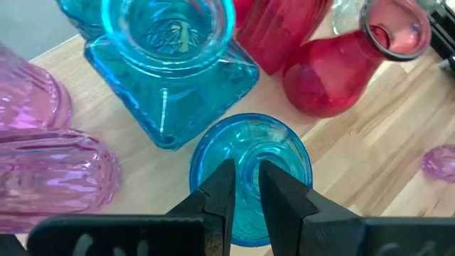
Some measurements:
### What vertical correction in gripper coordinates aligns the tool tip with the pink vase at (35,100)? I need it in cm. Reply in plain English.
Go 2.1 centimetres up.

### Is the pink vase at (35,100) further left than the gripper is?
yes

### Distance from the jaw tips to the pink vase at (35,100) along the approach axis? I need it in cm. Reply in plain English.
5.7 centimetres in the pointing direction.

